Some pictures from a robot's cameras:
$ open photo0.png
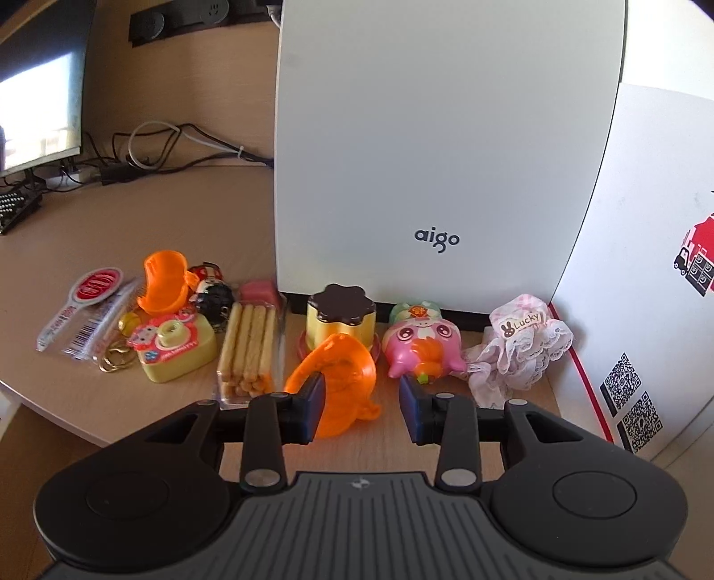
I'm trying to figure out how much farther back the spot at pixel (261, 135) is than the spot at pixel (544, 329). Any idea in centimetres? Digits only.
32.4
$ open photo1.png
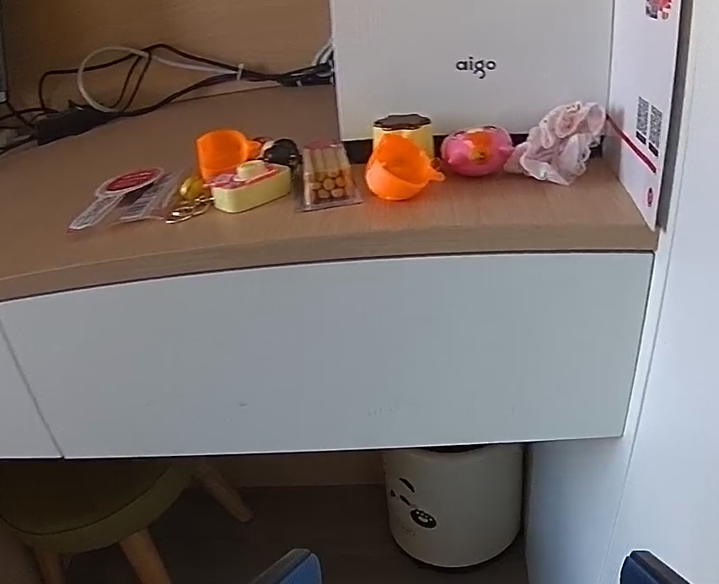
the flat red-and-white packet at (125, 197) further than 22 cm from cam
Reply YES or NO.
YES
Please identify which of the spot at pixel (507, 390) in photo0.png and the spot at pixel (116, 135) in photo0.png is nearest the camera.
spot at pixel (507, 390) in photo0.png
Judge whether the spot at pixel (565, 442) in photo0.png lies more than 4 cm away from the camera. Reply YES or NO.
YES
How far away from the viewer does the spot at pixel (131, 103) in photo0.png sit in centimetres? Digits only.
49.1
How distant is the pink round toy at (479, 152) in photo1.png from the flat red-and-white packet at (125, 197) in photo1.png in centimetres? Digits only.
27.8
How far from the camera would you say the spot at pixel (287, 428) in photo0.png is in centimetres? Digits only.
9.3
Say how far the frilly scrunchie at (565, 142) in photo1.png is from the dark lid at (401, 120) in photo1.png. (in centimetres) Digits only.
11.6
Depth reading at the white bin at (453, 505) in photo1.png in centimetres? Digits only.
94.4
